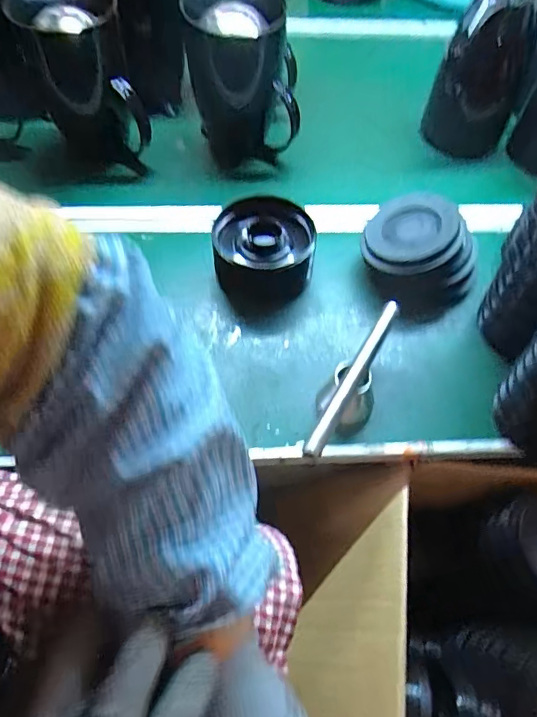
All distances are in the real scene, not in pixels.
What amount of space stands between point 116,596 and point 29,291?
15.0 cm

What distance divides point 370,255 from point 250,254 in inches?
5.89

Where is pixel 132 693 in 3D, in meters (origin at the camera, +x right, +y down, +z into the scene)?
(-0.062, 0.154, 0.210)

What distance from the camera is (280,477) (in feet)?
2.07

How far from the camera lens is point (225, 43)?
64.1 cm

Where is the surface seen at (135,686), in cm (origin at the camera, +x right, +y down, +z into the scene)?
(-6.1, 15.2, 21.2)

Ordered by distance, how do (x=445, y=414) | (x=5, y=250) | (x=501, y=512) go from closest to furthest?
(x=5, y=250) → (x=501, y=512) → (x=445, y=414)

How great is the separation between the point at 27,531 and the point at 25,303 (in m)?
0.22

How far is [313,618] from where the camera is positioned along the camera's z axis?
504 mm

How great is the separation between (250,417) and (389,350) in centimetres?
18.3

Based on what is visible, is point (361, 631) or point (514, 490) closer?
point (361, 631)

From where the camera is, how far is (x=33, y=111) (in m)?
0.76

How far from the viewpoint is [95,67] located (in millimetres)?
669

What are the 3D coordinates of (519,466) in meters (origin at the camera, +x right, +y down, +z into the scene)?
(0.280, 0.123, 0.524)

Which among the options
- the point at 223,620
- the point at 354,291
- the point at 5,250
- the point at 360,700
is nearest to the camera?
the point at 5,250

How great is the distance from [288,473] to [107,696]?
17.12 inches

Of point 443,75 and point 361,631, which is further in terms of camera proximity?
point 443,75

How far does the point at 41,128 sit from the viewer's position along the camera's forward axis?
0.79 m

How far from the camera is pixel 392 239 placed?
602 mm

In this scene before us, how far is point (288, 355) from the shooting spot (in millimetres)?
571

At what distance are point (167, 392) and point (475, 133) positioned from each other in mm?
799

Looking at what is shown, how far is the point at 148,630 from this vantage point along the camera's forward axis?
22.4cm

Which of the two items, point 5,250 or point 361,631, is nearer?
point 5,250
